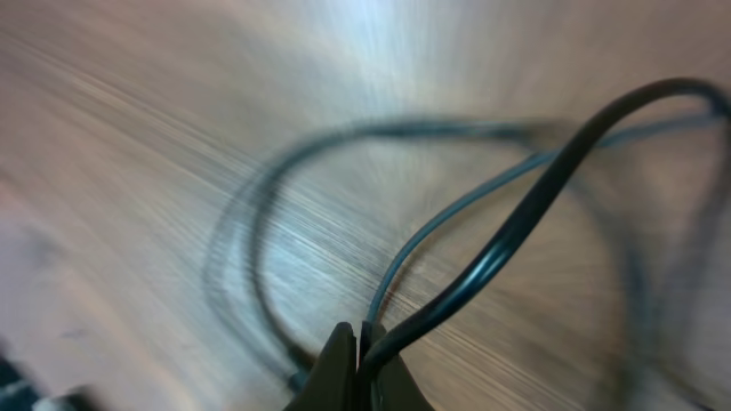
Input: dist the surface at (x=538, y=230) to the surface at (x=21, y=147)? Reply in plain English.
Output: Between the surface at (x=538, y=230) and the surface at (x=21, y=147), the distance is 43.5 cm.
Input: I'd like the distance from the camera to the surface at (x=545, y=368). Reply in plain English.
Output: The z-distance from the camera to the surface at (x=545, y=368) is 16.4 cm.
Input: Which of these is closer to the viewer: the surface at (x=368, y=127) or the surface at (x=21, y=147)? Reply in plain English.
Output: From the camera's viewpoint, the closer of the surface at (x=368, y=127) and the surface at (x=21, y=147) is the surface at (x=368, y=127).
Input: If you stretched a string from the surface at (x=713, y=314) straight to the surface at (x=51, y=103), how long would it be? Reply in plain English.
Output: The vector from the surface at (x=713, y=314) to the surface at (x=51, y=103) has a length of 44.3 cm.
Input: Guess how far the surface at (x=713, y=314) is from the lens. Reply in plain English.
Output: The distance from the camera to the surface at (x=713, y=314) is 13.6 cm.
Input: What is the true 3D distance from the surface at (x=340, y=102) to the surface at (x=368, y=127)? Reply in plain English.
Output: The surface at (x=340, y=102) and the surface at (x=368, y=127) are 2.0 cm apart.
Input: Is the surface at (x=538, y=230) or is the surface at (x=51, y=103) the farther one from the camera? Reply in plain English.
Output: Of the surface at (x=538, y=230) and the surface at (x=51, y=103), the one with the larger depth is the surface at (x=51, y=103).
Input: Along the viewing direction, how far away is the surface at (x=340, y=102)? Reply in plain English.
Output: Seen from the camera, the surface at (x=340, y=102) lies at a depth of 19.0 cm.
